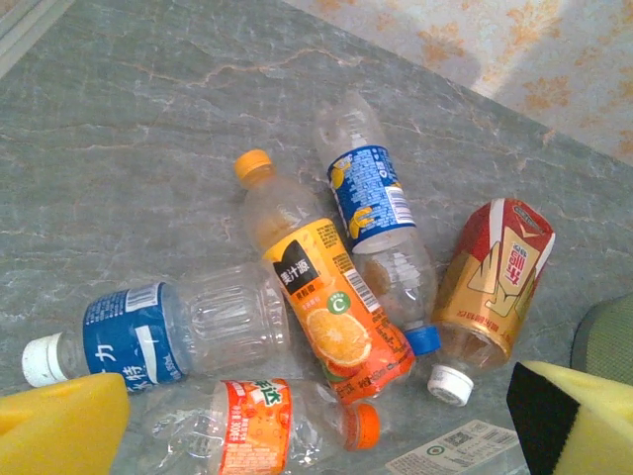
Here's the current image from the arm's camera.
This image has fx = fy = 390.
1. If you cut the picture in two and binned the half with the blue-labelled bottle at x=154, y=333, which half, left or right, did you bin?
Left.
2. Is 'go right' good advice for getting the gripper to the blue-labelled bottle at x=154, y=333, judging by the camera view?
No.
